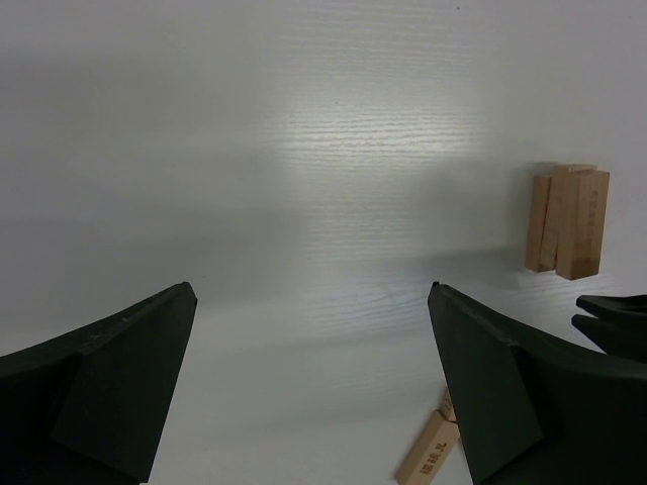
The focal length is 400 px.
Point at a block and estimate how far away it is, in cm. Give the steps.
Location: (437, 440)
Edge pixels: (414, 445), (443, 462)
Apparent size = √((443 - 414)² + (462 - 445)²) = 34 px
Physical size ≈ 2.8 cm
Distance from the camera = focal length · physical size / apparent size = 400 · 2.8 / 34 = 32.9 cm
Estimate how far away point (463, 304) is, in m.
0.117
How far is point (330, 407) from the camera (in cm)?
31.0
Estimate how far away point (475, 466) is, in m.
0.106
